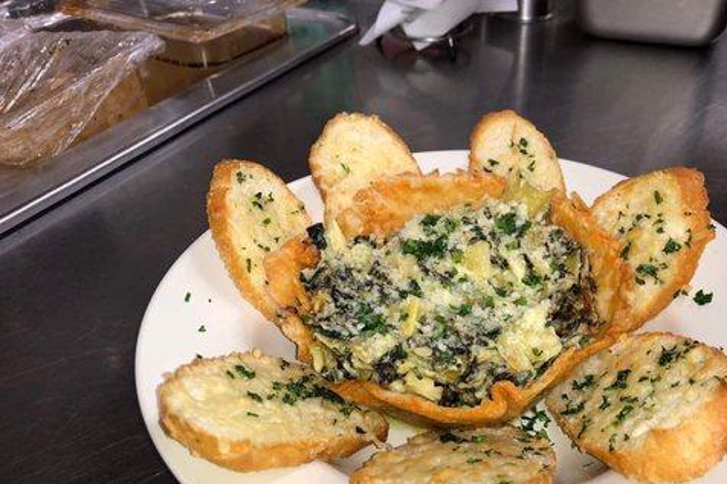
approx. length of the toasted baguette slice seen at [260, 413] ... 9.6 centimeters.
